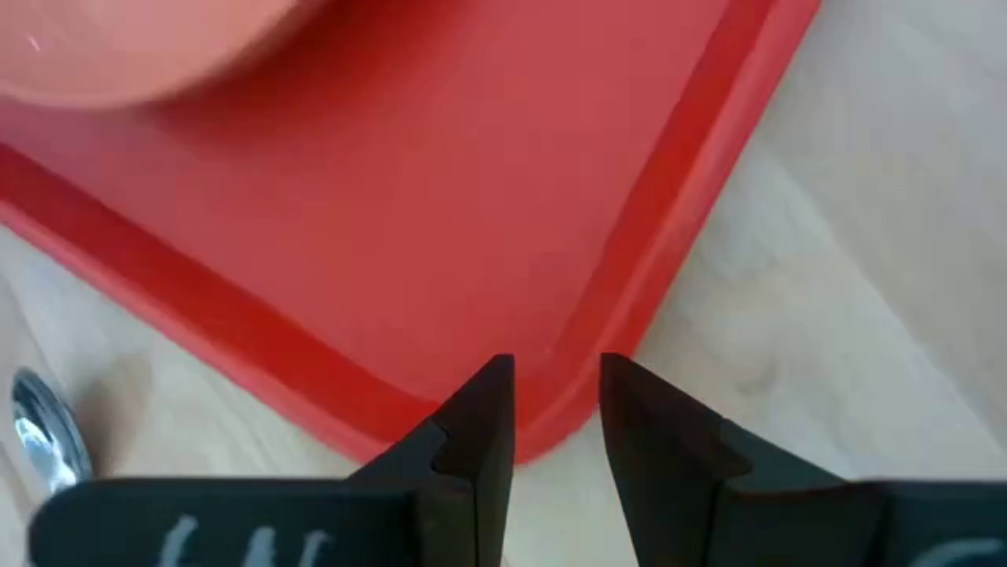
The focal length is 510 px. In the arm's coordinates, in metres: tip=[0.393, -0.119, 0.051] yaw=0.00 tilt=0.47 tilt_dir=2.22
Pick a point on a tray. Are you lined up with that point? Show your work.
Tray: at (417, 203)
Where the gripper would land: (575, 357)
Offset right in the picture ≈ -0.055 m
Offset up in the picture ≈ 0.046 m
Picture right, in the arm's axes = (cos(yaw), sin(yaw)) = (cos(0.00), sin(0.00)) = (1.000, 0.000)
Picture up, in the arm's axes = (-sin(yaw), cos(yaw)) = (0.000, 1.000)
Move = offset right × picture right + offset up × picture up = -0.055 × (1.000, 0.000) + 0.046 × (0.000, 1.000) = (-0.055, 0.046) m
Goal = tip + move = (0.393, -0.119) + (-0.055, 0.046) = (0.338, -0.073) m
Distance to move = √((-0.055)² + 0.046²) = 0.072 m
Lined up (within 0.02 m)? 0.072 ≥ 0.02, so no
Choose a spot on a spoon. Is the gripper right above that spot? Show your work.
Spoon: at (43, 418)
Where the gripper would land: (575, 357)
Offset right in the picture ≈ -0.221 m
Offset up in the picture ≈ -0.036 m
Picture right, in the arm's axes = (cos(yaw), sin(yaw)) = (cos(0.00), sin(0.00)) = (1.000, 0.000)
Picture up, in the arm's axes = (-sin(yaw), cos(yaw)) = (0.000, 1.000)
Move = offset right × picture right + offset up × picture up = -0.221 × (1.000, 0.000) + (-0.036) × (0.000, 1.000) = (-0.221, -0.036) m
Goal = tip + move = (0.393, -0.119) + (-0.221, -0.036) = (0.172, -0.155) m
Distance to move = √((-0.221)² + (-0.036)²) = 0.224 m
Lined up (within 0.02 m)? 0.224 ≥ 0.02, so no
